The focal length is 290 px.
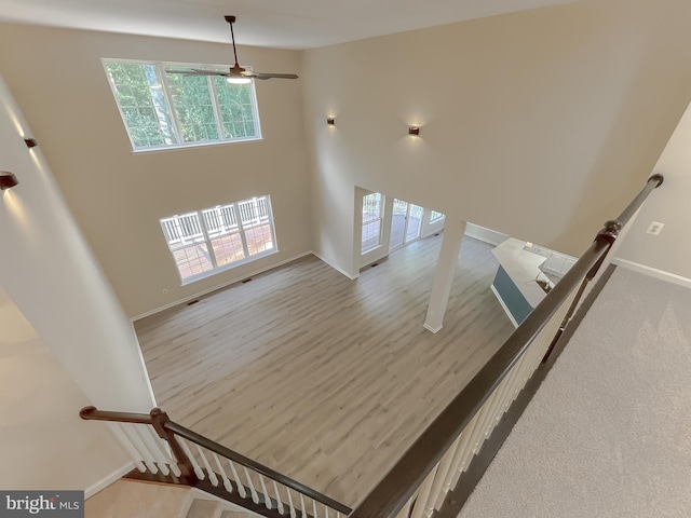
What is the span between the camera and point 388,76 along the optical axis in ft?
14.5

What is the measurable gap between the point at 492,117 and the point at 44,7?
182 inches

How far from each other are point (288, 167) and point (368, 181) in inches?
86.9

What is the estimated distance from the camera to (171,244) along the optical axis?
5.78 meters

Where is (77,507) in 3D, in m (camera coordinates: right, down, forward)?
(-2.10, 1.94, 2.26)

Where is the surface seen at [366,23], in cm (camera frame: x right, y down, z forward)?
(25, -279, 342)

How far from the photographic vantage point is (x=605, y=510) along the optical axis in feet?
3.55

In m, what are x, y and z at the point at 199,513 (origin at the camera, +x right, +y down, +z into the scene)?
(-1.36, 2.37, 2.69)

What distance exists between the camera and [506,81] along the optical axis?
128 inches

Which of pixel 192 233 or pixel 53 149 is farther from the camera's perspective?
pixel 192 233

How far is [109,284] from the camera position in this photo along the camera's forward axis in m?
4.97

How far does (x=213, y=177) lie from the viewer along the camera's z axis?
5730mm

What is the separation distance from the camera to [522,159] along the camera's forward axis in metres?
3.40

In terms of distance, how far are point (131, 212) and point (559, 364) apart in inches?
244

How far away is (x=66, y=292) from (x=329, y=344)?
3.81 meters

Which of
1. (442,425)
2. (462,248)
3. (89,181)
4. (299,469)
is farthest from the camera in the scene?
(462,248)

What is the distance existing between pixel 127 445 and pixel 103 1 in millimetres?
3795

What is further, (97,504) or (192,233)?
(192,233)

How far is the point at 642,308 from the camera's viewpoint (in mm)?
2107

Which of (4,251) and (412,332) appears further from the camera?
(412,332)

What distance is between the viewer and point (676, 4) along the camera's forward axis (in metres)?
2.29

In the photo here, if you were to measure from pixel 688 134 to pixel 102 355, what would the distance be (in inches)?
197

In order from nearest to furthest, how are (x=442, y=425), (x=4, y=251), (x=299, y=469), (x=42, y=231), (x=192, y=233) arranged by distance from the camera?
(x=442, y=425) → (x=4, y=251) → (x=42, y=231) → (x=299, y=469) → (x=192, y=233)
